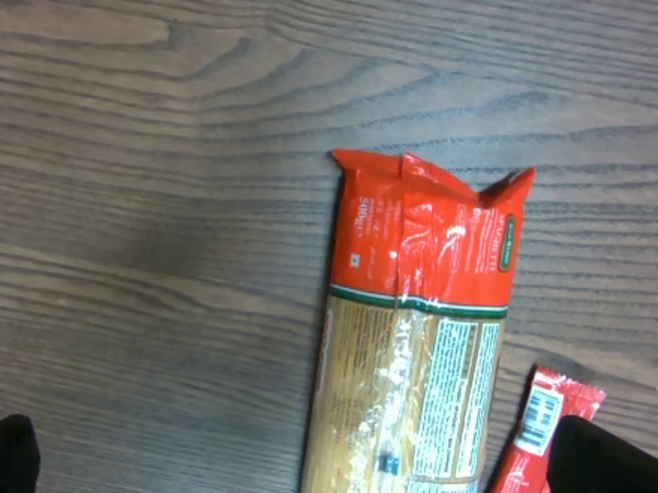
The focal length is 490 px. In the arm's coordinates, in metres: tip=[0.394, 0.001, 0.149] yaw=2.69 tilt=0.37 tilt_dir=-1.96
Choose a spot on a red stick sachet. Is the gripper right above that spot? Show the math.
Red stick sachet: pixel (559, 397)
Going straight down, the gripper lands at: (293, 310)
Gap right in the image ≈ 0.135 m
Gap up in the image ≈ -0.041 m
Image right, in the arm's axes = (cos(yaw), sin(yaw)) = (cos(2.69), sin(2.69)) = (-0.900, 0.436)
Image up, in the arm's axes = (-sin(yaw), cos(yaw)) = (-0.436, -0.900)
Move = gap right * image right + gap up * image up = 0.135 * (-0.900, 0.436) + (-0.041) * (-0.436, -0.900) = (-0.104, 0.096) m
Goal = tip + move = (0.394, 0.001) + (-0.104, 0.096) = (0.290, 0.097) m
Distance to move = sqrt((-0.104)^2 + 0.096^2) = 0.142 m
Lined up (within 0.02 m)? 0.142 >= 0.02, so no
